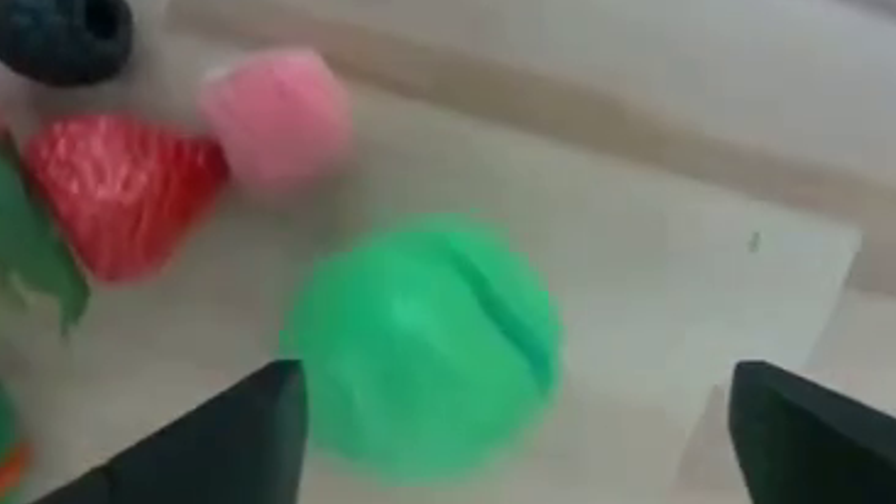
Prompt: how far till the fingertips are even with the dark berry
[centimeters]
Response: The dark berry is 5.1 cm ahead.

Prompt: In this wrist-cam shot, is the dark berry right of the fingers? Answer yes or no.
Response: No.

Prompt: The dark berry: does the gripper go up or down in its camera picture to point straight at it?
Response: Up from the camera's view.

